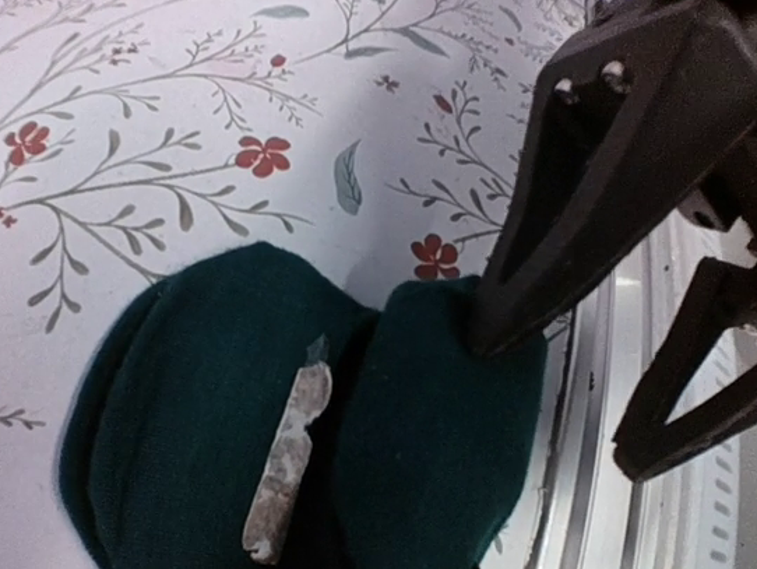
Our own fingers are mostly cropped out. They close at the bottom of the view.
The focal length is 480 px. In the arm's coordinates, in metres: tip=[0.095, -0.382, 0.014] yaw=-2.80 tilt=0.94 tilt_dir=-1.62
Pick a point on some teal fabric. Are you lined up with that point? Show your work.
Teal fabric: pixel (435, 439)
Spot straight below the gripper: (412, 566)
Gap right in the image ~ -0.006 m, after correcting for the viewing angle (in raw pixels, the point is right of the landing spot)
Gap up in the image ~ 0.025 m
Image right, in the arm's axes = (cos(yaw), sin(yaw)) = (cos(-2.80), sin(-2.80)) = (-0.942, -0.335)
Image up, in the arm's axes = (-sin(yaw), cos(yaw)) = (0.335, -0.942)
Move = gap right * image right + gap up * image up = -0.006 * (-0.942, -0.335) + 0.025 * (0.335, -0.942) = (0.014, -0.022) m
Target = tip + move = (0.095, -0.382) + (0.014, -0.022) = (0.109, -0.404) m
Length of the move = sqrt(0.014**2 + (-0.022)**2) = 0.026 m
Lined up (within 0.02 m)? 0.026 >= 0.02, so no
